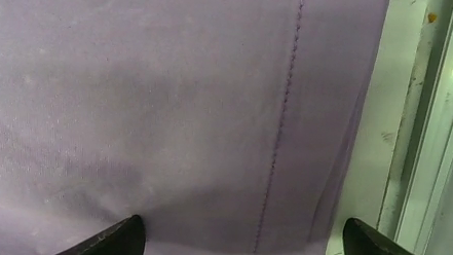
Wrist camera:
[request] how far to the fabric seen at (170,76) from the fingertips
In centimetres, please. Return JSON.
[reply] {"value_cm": 6.2}
